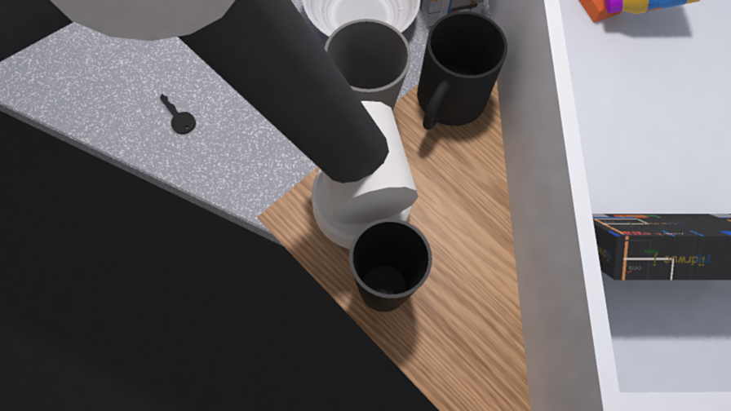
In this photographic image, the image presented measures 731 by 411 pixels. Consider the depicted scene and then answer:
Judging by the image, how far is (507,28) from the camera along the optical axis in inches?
25.77

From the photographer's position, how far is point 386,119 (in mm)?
534

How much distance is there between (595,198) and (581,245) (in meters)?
0.218

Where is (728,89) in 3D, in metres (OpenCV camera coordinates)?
(0.414, -0.132, 0.704)

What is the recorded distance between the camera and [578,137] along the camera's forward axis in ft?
1.591

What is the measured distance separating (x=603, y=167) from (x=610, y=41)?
16.7 centimetres

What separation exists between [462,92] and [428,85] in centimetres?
4.0

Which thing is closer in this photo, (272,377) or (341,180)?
(341,180)

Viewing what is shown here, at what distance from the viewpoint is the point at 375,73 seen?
25.84 inches

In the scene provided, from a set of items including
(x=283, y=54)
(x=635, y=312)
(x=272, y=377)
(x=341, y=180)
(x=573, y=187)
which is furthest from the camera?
(x=272, y=377)

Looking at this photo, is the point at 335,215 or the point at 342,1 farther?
the point at 342,1

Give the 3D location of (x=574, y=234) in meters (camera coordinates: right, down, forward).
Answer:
(0.156, 0.022, 0.461)

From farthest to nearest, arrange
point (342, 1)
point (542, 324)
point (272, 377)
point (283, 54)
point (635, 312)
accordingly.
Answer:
point (272, 377) → point (342, 1) → point (635, 312) → point (542, 324) → point (283, 54)

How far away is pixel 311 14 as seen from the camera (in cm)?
69.2

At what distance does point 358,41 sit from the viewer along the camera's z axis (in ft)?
2.018

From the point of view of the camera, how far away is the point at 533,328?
22.09 inches

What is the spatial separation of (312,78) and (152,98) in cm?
37.6

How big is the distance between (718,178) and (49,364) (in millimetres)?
1163

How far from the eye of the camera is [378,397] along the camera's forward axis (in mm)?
1180

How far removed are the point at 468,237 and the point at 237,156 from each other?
0.848 feet

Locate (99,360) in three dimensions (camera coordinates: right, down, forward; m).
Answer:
(-0.513, 0.298, 1.191)

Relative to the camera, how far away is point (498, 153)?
26.31 inches

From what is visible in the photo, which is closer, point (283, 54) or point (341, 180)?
point (283, 54)
